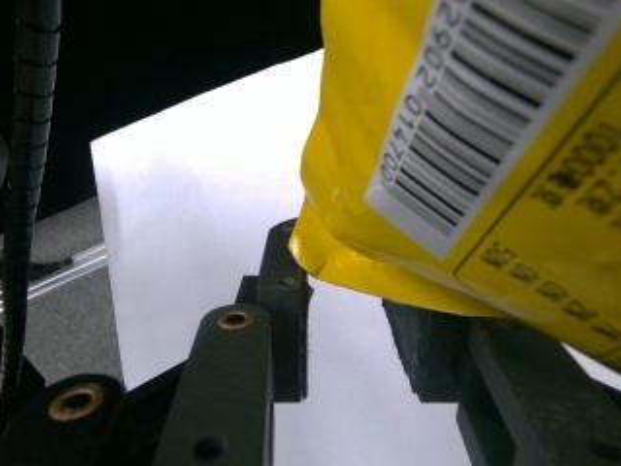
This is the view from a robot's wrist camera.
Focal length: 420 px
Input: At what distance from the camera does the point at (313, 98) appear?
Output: 13.4 in
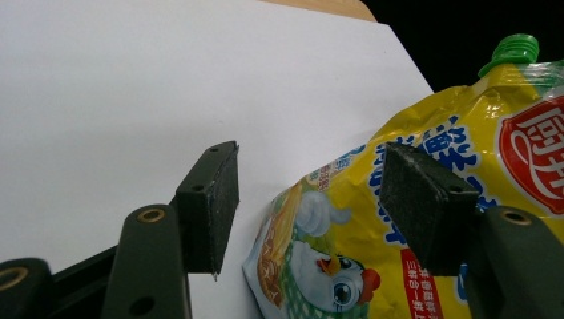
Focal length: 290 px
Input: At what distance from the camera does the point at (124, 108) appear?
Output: 8.2 in
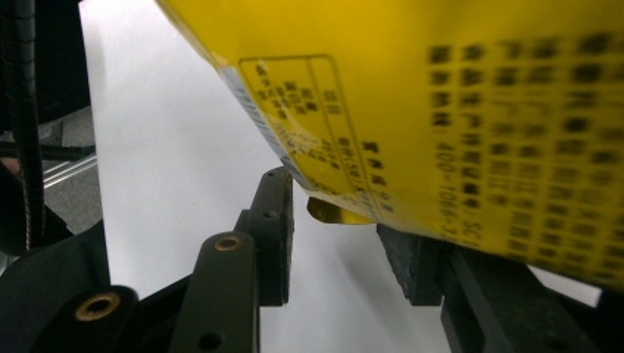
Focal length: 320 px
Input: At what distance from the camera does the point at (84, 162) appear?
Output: 44.4 in
